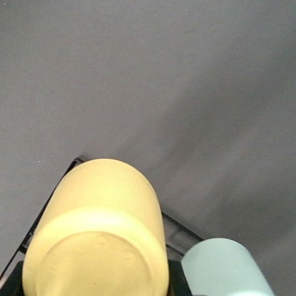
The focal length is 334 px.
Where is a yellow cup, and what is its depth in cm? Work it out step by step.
Position in the image: (94, 249)
Edge pixels: (25, 254), (166, 254)
Span in the image = 166 - 25 = 141 px
Physical span ~ 5.6 cm
Depth = focal length * physical span / span in the image = 334 * 5.6 / 141 = 13.3 cm
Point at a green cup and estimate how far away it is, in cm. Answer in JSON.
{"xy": [233, 278], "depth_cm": 25.9}
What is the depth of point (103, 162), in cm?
18.7
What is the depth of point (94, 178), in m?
0.162
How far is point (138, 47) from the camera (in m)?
0.356
